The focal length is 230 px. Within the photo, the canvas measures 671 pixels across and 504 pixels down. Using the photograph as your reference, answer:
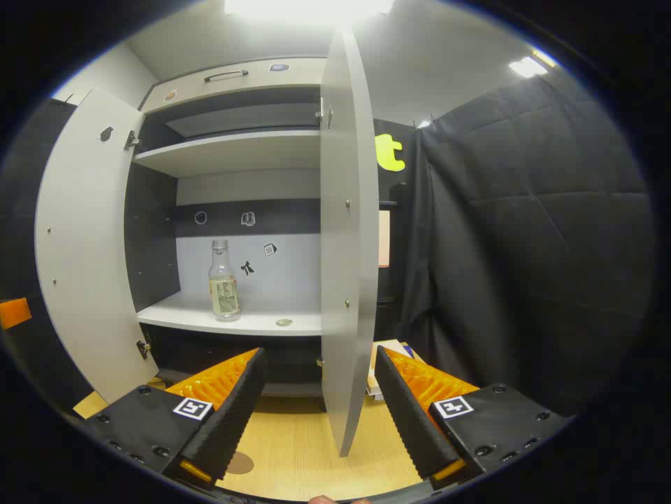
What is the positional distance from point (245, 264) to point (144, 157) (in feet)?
1.48

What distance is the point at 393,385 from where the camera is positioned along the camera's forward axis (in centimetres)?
10.1

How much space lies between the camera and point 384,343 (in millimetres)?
737

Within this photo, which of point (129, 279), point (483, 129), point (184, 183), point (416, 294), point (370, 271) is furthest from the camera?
point (416, 294)

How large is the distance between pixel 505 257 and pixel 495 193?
0.925 ft

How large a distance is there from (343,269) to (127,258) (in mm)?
513

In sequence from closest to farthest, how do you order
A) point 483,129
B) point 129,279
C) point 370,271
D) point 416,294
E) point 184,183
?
point 370,271, point 129,279, point 184,183, point 483,129, point 416,294

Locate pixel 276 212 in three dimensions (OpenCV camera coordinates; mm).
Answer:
(-174, -134, 634)

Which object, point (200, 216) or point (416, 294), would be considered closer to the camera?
point (200, 216)

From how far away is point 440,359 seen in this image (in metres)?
0.89

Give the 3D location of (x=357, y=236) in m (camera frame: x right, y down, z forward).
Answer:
(0.016, -0.013, 0.160)

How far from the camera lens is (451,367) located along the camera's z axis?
2.680ft

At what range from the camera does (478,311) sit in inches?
29.70

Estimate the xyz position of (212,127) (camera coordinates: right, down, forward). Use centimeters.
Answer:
(-36.5, -43.8, 50.1)

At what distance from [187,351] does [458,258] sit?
1114 millimetres

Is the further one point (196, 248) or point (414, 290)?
point (414, 290)

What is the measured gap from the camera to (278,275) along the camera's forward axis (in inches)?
25.36

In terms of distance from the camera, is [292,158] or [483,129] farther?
[483,129]

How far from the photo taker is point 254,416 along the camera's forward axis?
43.8 centimetres

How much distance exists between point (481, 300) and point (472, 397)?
0.89 meters

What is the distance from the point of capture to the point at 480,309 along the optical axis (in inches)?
29.35

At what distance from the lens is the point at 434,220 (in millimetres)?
1048

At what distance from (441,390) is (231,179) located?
711 millimetres
